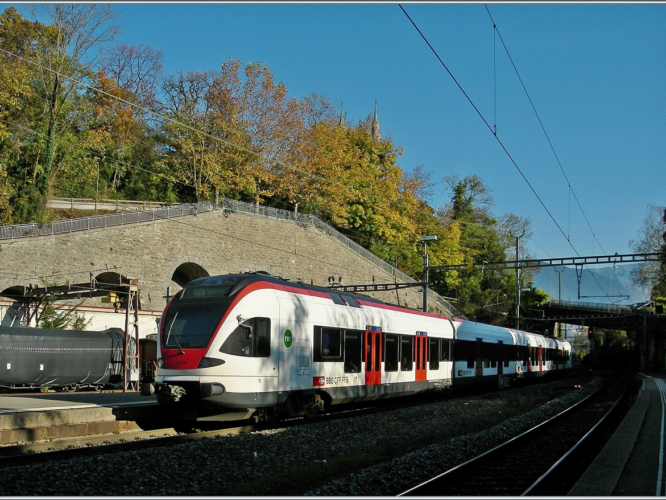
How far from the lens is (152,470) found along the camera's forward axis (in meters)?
8.48

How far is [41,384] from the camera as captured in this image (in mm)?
21434

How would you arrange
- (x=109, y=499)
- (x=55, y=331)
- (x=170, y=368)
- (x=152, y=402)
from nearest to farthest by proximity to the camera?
(x=109, y=499)
(x=170, y=368)
(x=152, y=402)
(x=55, y=331)

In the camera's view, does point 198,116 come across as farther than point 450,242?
No

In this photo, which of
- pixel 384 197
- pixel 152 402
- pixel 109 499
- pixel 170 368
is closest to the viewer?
pixel 109 499

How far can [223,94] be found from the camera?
42.2m

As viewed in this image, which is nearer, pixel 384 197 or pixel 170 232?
pixel 170 232

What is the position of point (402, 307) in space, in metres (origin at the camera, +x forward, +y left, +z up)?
(20.11, -2.20, -1.82)

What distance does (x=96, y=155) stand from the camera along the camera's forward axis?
1736 inches

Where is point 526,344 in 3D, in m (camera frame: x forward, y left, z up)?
(34.88, -10.55, -5.14)

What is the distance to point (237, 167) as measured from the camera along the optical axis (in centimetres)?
4250

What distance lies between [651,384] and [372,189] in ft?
86.1

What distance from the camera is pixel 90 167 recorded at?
4349 centimetres

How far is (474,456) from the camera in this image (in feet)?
34.6

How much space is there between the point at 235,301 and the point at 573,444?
277 inches

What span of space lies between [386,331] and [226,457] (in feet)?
30.0

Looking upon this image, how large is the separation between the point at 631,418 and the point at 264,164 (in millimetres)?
31456

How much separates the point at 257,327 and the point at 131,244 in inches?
925

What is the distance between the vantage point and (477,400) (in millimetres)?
20674

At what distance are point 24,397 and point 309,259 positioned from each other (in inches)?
1184

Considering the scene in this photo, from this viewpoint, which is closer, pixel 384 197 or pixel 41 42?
pixel 41 42

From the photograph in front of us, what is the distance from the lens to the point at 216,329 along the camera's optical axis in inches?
501

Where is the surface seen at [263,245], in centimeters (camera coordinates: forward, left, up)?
(4353, 472, 29)
